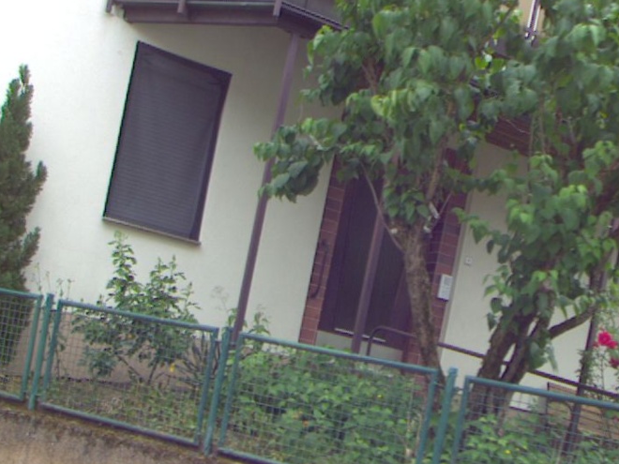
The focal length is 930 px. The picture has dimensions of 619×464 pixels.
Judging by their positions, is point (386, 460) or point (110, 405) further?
point (110, 405)

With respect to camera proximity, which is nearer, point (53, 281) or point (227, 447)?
point (227, 447)

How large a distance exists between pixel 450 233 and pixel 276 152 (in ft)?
11.0

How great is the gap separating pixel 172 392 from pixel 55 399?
85 cm

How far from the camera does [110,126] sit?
8.07m

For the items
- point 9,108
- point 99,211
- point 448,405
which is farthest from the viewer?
point 99,211

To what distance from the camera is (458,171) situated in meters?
6.60

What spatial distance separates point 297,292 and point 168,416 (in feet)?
8.33

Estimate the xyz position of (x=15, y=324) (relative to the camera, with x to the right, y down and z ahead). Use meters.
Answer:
(-2.27, 0.70, 7.20)

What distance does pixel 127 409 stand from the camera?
249 inches

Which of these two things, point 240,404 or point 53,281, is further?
point 53,281

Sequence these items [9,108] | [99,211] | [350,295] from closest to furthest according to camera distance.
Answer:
1. [9,108]
2. [99,211]
3. [350,295]

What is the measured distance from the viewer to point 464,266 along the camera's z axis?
9.43 m

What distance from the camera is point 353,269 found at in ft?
30.4

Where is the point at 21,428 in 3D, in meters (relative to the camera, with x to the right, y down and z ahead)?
(-1.99, 1.30, 6.30)

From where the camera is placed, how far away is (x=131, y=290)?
7231 millimetres

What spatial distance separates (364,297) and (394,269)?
180cm

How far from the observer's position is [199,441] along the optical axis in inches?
228

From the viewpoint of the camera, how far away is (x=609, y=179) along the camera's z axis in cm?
540

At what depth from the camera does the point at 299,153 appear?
6.63 m

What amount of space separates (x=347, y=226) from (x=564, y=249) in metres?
3.97

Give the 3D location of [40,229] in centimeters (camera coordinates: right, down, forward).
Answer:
(-220, -1, 777)

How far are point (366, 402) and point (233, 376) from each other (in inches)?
46.5
